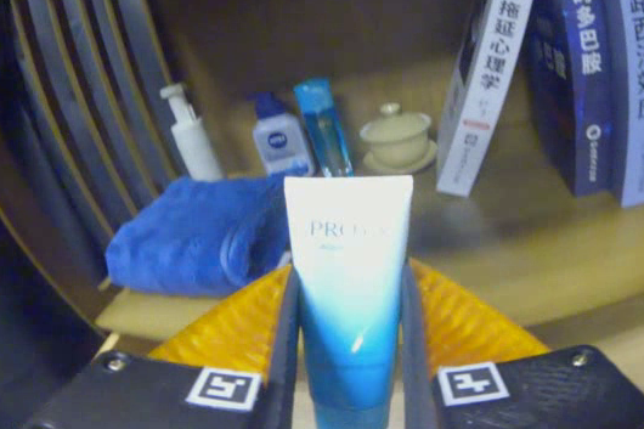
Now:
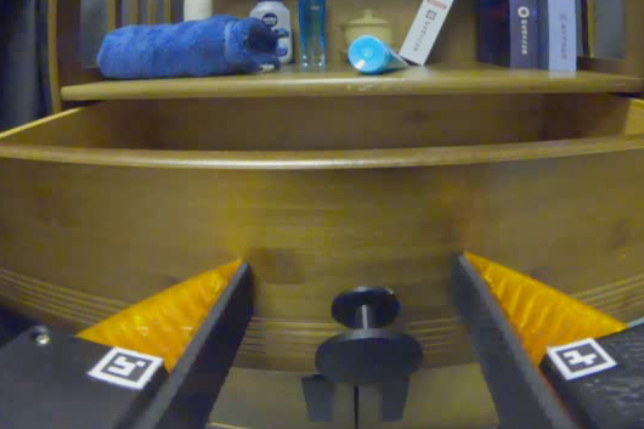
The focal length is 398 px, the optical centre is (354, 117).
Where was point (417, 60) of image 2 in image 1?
[460, 192]
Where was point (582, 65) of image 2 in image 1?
out of view
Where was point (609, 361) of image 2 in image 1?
on the gripper
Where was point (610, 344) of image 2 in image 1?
on the gripper
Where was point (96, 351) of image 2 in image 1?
on the gripper
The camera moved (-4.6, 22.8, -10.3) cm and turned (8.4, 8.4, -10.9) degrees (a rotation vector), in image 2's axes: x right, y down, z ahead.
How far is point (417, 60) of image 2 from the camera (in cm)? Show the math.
Same point in image 1: (460, 192)
Lens distortion: too large to triangulate
Depth ≈ 46.9 cm
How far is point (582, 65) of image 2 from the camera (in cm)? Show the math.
Same point in image 1: out of view, so can't triangulate
Depth ≈ 39.3 cm
